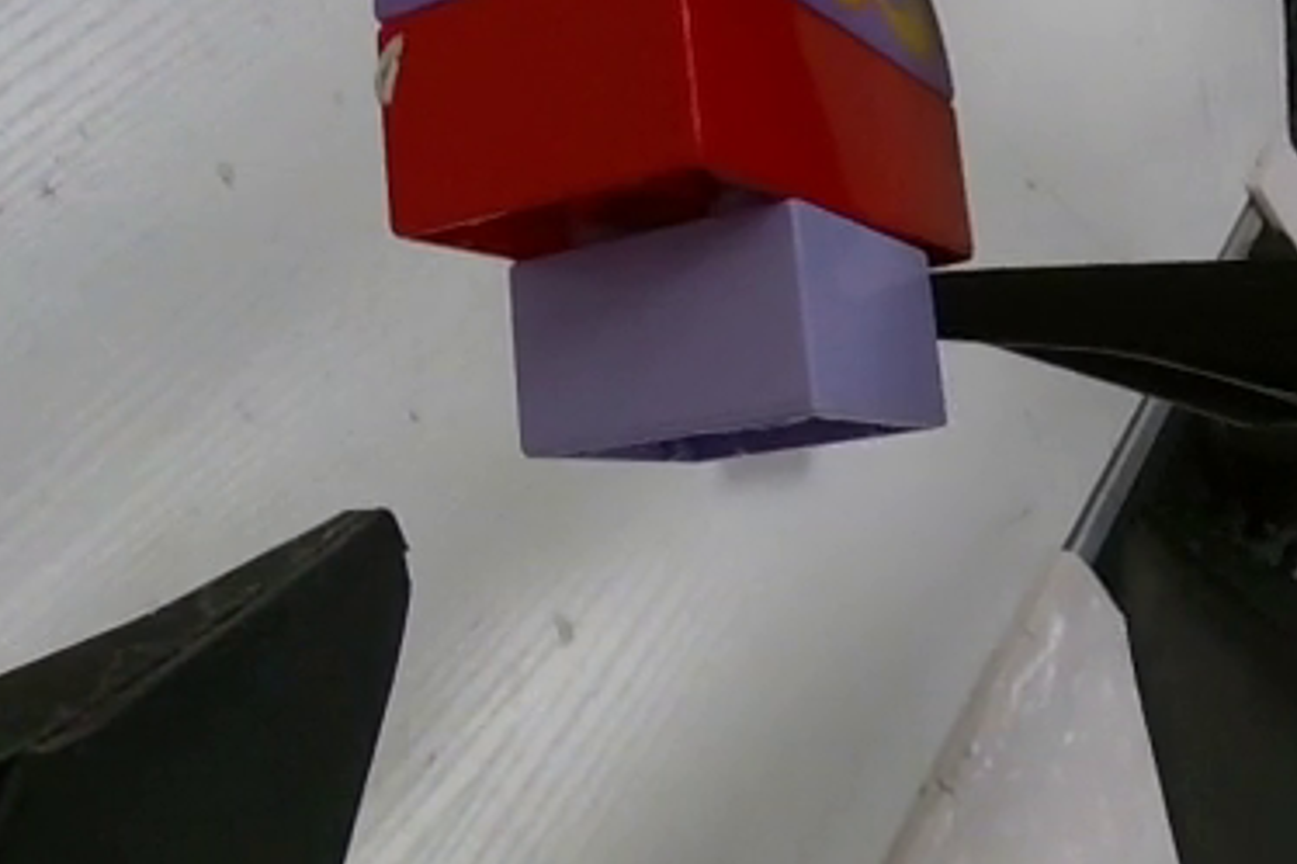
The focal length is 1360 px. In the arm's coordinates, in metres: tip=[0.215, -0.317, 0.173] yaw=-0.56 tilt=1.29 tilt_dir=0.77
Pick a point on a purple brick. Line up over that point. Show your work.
Purple brick: at (764, 327)
Where the gripper would land: (269, 670)
Error right in the image ~ -0.020 m, after correcting for the viewing angle (in raw pixels, the point is right of the landing spot)
Error up in the image ~ 0.011 m
Image right, in the arm's axes = (cos(yaw), sin(yaw)) = (cos(-0.56), sin(-0.56)) = (0.847, -0.531)
Image up, in the arm's axes = (-sin(yaw), cos(yaw)) = (0.531, 0.847)
Move = error right * image right + error up * image up = -0.020 * (0.847, -0.531) + 0.011 * (0.531, 0.847) = (-0.011, 0.020) m
Target = tip + move = (0.215, -0.317) + (-0.011, 0.020) = (0.204, -0.297) m
Distance to move = sqrt((-0.011)**2 + 0.020**2) = 0.023 m
Lined up before the move (within 0.02 m)? 0.023 >= 0.02, so no
